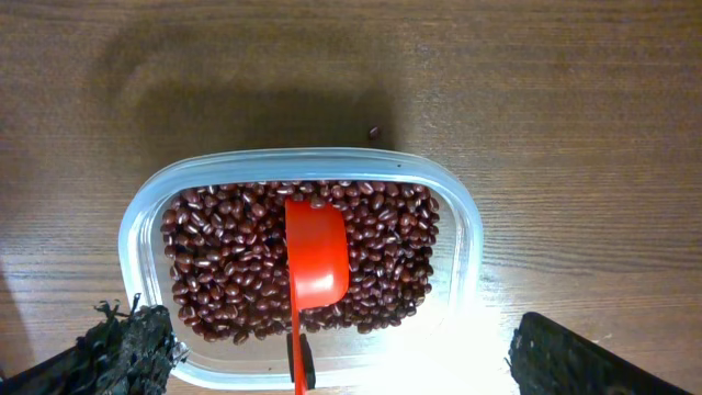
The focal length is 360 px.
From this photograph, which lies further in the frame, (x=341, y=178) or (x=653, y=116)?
(x=653, y=116)

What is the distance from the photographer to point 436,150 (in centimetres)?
22.4

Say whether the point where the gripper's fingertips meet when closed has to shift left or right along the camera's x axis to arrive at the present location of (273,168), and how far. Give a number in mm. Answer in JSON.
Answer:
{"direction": "left", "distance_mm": 30}

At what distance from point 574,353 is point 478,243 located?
0.09 m

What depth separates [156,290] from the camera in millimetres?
164

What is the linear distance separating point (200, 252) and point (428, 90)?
156 mm

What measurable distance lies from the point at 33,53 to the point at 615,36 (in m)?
0.33

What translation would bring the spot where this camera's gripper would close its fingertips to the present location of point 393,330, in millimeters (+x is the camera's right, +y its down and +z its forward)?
(27, 43, 112)

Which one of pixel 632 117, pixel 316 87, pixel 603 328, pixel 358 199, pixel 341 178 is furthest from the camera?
pixel 603 328

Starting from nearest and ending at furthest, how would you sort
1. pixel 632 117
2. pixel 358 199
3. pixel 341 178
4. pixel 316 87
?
pixel 341 178 → pixel 358 199 → pixel 316 87 → pixel 632 117

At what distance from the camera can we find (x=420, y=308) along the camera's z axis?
0.686ft

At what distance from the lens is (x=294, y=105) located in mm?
209

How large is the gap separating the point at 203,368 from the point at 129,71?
0.16 meters

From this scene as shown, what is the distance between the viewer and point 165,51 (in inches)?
7.64

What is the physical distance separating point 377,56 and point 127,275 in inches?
6.63

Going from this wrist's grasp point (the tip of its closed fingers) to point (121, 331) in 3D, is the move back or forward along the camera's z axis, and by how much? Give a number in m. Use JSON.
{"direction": "back", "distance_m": 0.020}

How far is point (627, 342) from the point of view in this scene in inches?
11.39

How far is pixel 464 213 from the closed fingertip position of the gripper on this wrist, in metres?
0.09

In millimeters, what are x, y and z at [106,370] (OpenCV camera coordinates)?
(-47, 34, 69)

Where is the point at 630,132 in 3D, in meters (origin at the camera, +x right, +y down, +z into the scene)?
(0.185, -0.042, 0.230)

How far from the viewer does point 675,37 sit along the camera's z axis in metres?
0.21

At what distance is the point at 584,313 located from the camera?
0.28 m

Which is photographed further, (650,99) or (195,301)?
(650,99)

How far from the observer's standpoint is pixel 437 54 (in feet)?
0.68

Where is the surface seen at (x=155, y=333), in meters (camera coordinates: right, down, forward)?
(-0.047, 0.033, 0.086)

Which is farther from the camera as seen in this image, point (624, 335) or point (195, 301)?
point (624, 335)

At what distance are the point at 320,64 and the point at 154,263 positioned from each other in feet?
0.44
